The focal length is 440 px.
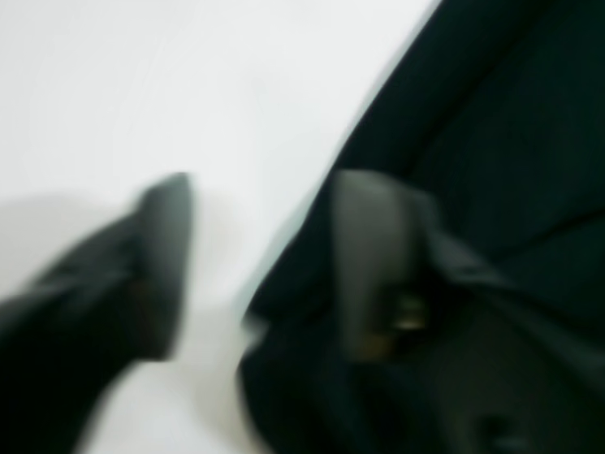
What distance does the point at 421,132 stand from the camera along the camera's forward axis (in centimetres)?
13.9

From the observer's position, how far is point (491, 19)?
132 mm

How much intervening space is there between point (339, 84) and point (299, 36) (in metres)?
0.020

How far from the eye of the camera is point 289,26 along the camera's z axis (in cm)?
14.1

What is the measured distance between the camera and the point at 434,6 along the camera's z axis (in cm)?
13.9

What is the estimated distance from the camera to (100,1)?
5.48 inches

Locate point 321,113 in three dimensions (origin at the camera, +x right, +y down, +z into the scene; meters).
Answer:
(0.006, -0.037, 0.146)

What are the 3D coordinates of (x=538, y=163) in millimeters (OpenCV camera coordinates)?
(75, -20, 145)

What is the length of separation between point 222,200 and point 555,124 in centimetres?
11.0

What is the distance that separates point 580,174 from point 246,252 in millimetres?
112

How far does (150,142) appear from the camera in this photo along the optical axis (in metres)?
0.148

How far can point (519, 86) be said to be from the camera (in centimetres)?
14.0

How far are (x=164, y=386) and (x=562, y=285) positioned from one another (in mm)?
147

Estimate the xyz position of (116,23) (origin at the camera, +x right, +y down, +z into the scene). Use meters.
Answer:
(-0.061, -0.066, 0.140)

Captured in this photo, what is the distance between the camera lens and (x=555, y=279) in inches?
6.04

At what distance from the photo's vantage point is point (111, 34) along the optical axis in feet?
0.463
